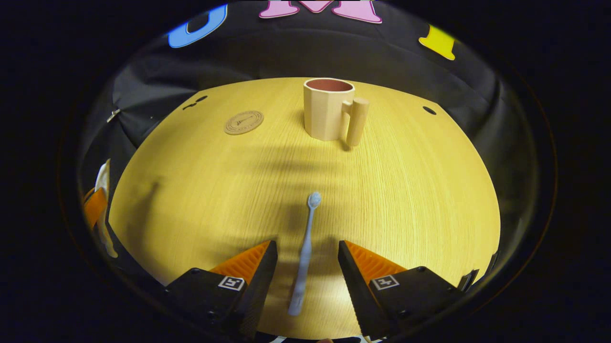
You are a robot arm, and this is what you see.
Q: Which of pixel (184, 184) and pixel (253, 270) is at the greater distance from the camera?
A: pixel (184, 184)
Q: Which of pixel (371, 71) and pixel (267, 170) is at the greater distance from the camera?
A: pixel (371, 71)
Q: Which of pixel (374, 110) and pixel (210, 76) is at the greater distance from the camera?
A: pixel (210, 76)
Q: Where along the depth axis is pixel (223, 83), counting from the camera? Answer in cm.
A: 48.4
